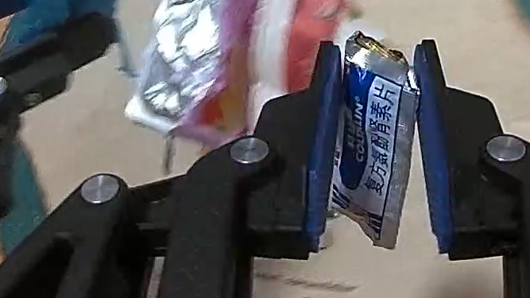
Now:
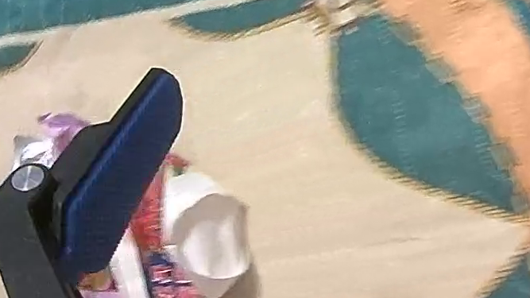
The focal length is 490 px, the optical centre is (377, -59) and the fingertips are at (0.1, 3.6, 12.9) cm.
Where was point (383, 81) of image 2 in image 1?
out of view
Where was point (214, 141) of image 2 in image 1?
out of view
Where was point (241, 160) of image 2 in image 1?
[412, 18]
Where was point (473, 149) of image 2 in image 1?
out of view
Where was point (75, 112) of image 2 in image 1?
out of view
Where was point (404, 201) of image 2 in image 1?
out of view
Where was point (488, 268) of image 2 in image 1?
out of view
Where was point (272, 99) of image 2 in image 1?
out of view
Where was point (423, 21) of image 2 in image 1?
out of view
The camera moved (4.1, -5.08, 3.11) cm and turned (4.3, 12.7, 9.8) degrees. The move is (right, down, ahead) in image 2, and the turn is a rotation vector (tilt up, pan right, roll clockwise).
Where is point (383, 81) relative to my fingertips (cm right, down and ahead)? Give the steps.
Match in image 1: out of view, so can't triangulate
Depth ≈ 25.2 cm
Right of the camera ≈ 0.3 cm
Down from the camera ≈ 7.4 cm
From the fingertips = (right, down, depth) − fingertips = (0.3, 7.4, 25.2) − (0.1, 3.6, 12.9) = (0.2, 3.8, 12.3) cm
Between the fingers? no
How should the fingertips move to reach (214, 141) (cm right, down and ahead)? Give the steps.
Match in image 1: out of view, so can't triangulate
Depth ≈ 24.3 cm
Right of the camera ≈ -9.0 cm
Down from the camera ≈ 11.1 cm
From the fingertips = (right, down, depth) − fingertips = (-9.0, 11.1, 24.3) − (0.1, 3.6, 12.9) = (-9.1, 7.5, 11.4) cm
Between the fingers? no
